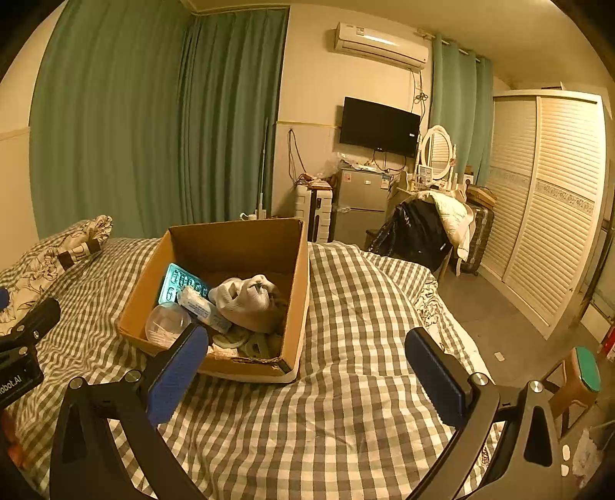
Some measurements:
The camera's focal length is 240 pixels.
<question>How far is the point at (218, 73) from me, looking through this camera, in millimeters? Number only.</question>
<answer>1580</answer>
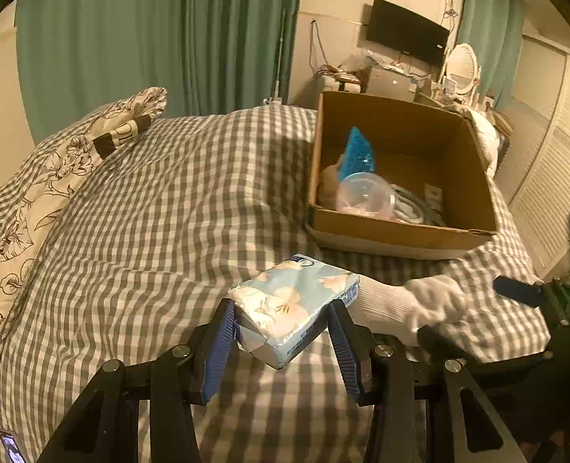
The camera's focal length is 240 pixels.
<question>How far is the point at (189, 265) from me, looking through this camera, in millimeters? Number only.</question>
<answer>253</answer>
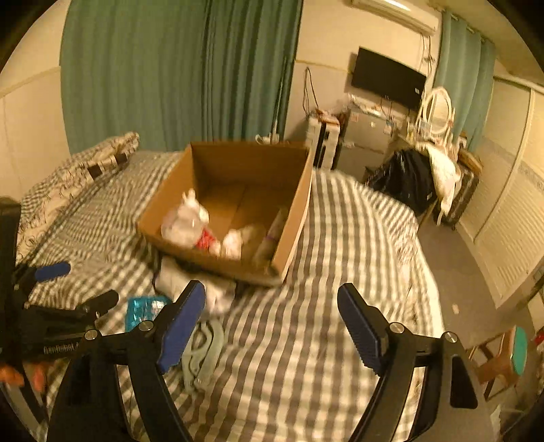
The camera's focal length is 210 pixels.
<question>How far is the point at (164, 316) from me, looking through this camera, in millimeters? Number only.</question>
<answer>78</answer>
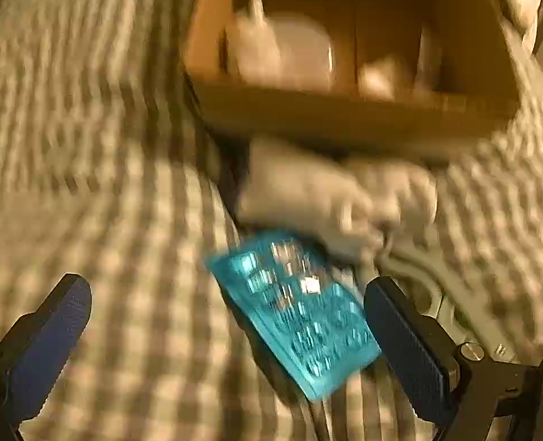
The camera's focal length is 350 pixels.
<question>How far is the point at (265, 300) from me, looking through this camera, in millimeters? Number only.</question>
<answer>176</answer>
